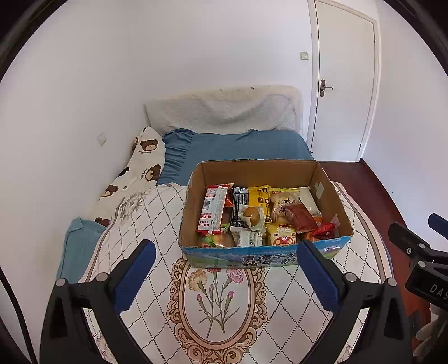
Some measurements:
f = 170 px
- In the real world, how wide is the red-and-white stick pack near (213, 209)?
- 5.2 centimeters
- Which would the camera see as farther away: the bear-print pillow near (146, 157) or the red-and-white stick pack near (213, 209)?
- the bear-print pillow
